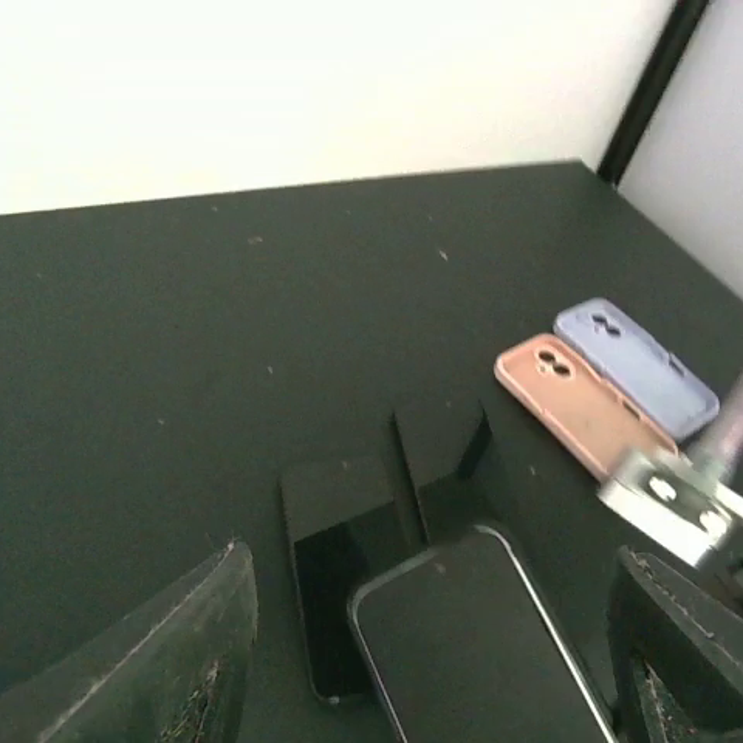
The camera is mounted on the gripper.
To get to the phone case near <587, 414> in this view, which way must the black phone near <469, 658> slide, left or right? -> Right.
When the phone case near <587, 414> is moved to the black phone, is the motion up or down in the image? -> Down.
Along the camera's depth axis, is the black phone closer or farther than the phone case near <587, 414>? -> Closer.
